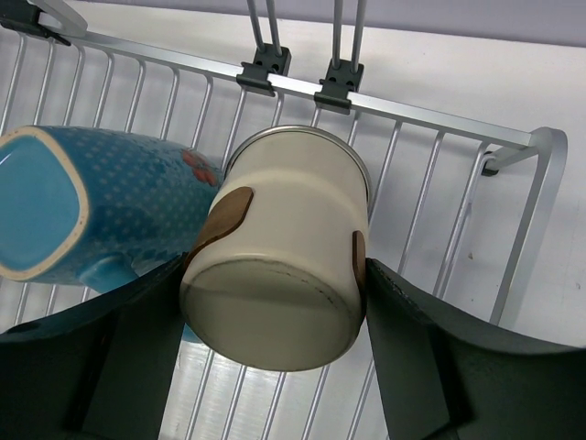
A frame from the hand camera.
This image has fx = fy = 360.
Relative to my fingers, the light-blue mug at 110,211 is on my left.
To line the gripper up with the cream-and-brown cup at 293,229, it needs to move 7 mm right.
